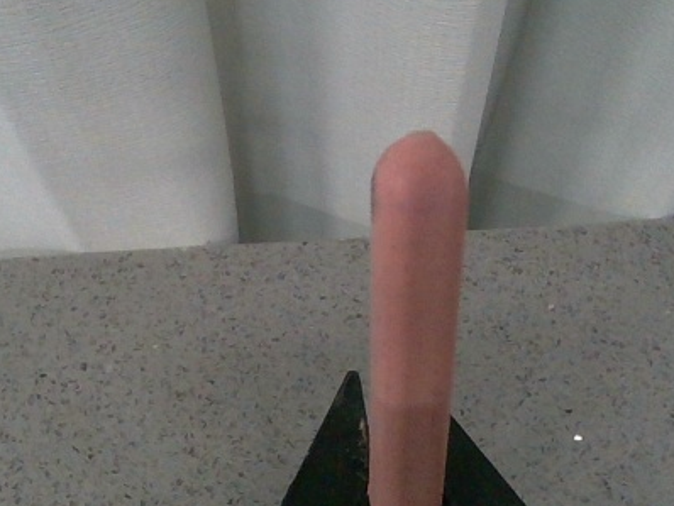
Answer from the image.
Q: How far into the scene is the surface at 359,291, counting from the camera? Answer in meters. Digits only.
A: 0.30
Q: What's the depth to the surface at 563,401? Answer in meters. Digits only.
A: 0.27
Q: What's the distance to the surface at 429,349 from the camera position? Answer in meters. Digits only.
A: 0.07
